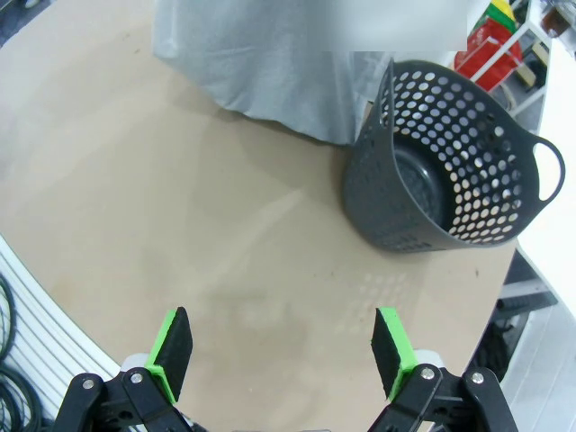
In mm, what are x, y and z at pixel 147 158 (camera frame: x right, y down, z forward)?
(-219, -102, 467)

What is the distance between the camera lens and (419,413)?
0.239 ft

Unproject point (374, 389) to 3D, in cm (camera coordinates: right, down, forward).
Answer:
(13.4, 25.4, 44.8)

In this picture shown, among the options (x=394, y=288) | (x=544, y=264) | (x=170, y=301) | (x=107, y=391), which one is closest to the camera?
(x=107, y=391)

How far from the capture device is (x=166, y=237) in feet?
1.462

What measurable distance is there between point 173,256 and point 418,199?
41.0 centimetres

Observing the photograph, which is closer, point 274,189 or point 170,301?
point 170,301

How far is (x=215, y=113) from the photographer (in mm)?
505

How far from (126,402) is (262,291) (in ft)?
1.231

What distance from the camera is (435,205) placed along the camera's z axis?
537 mm

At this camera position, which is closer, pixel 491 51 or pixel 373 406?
pixel 373 406

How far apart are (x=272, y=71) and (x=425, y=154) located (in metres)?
0.311

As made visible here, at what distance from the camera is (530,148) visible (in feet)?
1.202

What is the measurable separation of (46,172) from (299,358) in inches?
19.68

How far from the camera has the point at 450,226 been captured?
515 mm

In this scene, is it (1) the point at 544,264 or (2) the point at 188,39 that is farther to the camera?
(1) the point at 544,264

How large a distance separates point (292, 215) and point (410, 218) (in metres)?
0.201

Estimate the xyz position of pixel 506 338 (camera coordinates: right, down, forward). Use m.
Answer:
(1.199, 0.629, 1.434)

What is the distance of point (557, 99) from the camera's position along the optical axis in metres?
0.793

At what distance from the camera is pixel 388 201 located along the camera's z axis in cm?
35.1

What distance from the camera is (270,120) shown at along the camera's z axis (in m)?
0.519

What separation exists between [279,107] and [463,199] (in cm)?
33.9

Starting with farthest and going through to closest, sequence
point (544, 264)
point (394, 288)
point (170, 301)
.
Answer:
point (544, 264) > point (394, 288) > point (170, 301)
